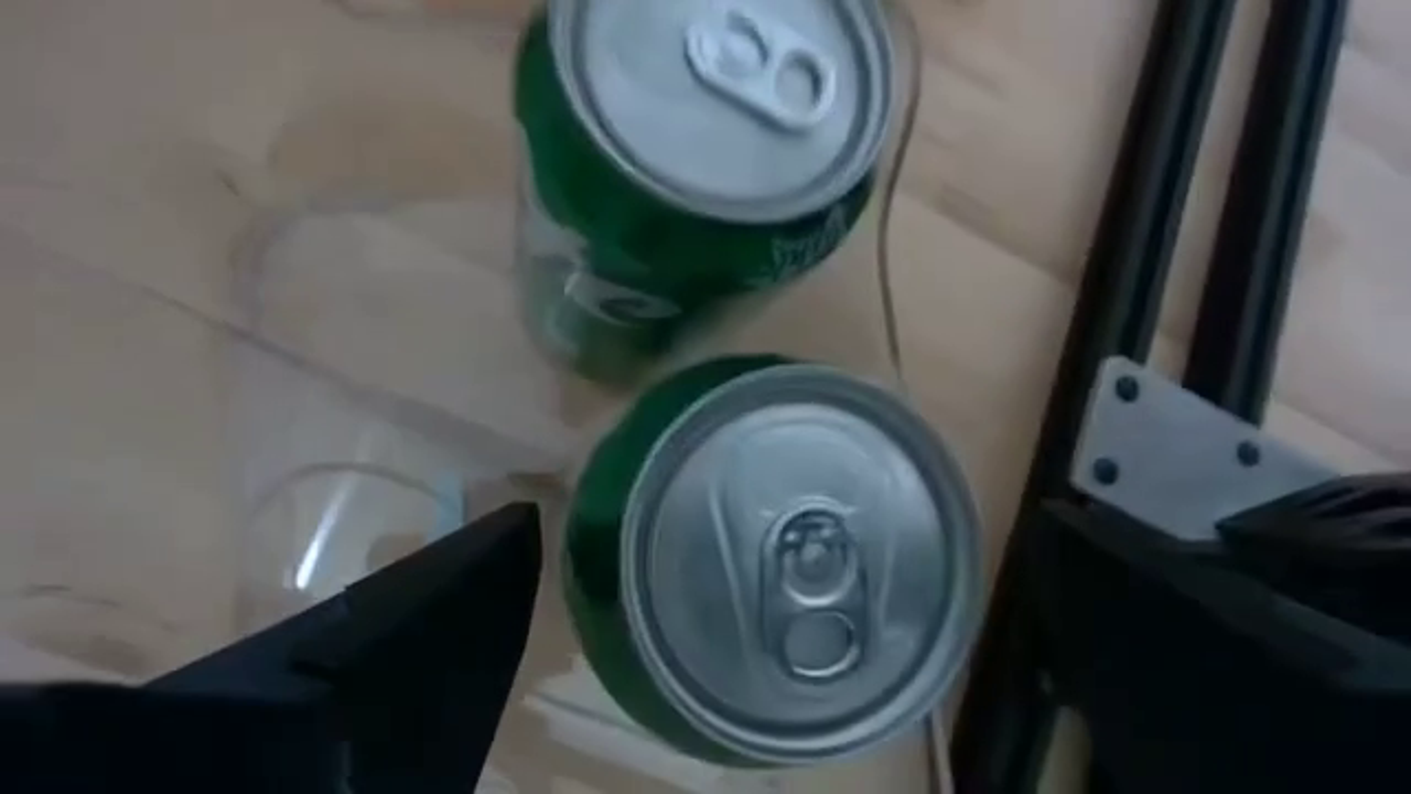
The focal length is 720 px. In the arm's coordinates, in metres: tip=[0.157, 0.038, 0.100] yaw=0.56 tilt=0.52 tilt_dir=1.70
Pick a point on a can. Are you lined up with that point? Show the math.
Can: pixel (772, 543)
Where the gripper would land: (782, 522)
Gap right in the picture: about -0.005 m
Gap up in the picture: about -0.002 m
Picture right, in the arm's axes = (cos(yaw), sin(yaw)) = (cos(0.56), sin(0.56)) = (0.847, 0.531)
Picture up, in the arm's axes = (-sin(yaw), cos(yaw)) = (-0.531, 0.847)
Move = gap right * picture right + gap up * picture up = -0.005 * (0.847, 0.531) + (-0.002) * (-0.531, 0.847) = (-0.003, -0.004) m
Goal = tip + move = (0.157, 0.038) + (-0.003, -0.004) = (0.154, 0.034) m
Distance to move = sqrt((-0.003)^2 + (-0.004)^2) = 0.005 m
Lined up (within 0.02 m)? 0.005 < 0.02, so yes
